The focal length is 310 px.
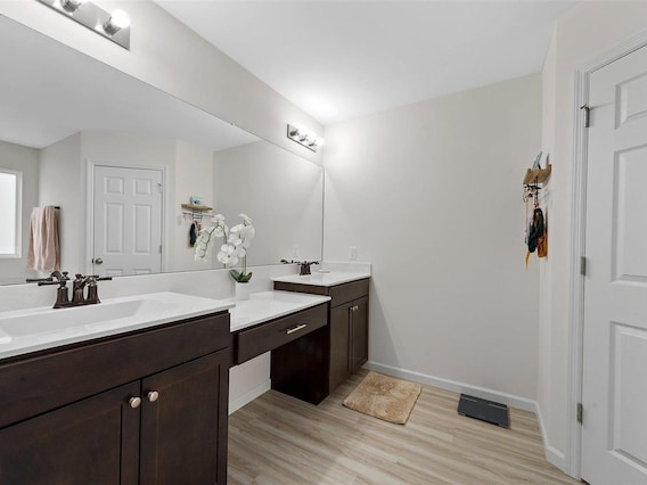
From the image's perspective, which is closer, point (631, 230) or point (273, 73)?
point (631, 230)

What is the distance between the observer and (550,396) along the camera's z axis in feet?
5.89

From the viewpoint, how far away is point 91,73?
134 cm

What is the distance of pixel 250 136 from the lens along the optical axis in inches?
86.6

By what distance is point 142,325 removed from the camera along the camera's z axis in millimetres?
1013

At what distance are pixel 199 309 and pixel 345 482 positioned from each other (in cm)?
117

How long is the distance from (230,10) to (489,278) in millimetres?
2494

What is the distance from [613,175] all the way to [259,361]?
2.42 meters

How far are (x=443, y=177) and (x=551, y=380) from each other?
1.58 meters

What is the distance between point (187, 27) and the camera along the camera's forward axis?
68.9 inches

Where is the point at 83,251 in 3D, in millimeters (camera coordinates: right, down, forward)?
(-1107, 40, 1360)

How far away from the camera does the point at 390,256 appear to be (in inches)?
110

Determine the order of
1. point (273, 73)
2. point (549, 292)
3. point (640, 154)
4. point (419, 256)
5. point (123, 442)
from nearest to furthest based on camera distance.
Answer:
point (123, 442) < point (640, 154) < point (549, 292) < point (273, 73) < point (419, 256)

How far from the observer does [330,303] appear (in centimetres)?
224

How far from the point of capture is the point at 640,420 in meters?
1.40

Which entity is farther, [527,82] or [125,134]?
[527,82]

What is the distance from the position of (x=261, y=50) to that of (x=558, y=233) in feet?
6.91

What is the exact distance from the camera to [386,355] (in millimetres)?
2812

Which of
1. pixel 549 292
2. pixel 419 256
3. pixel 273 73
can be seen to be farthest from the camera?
pixel 419 256

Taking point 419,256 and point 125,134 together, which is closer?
point 125,134

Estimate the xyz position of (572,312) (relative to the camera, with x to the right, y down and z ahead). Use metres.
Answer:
(1.27, 0.36, 1.62)

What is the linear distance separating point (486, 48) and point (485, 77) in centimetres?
36

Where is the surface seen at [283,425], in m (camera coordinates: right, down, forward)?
(-0.27, 1.21, 2.00)
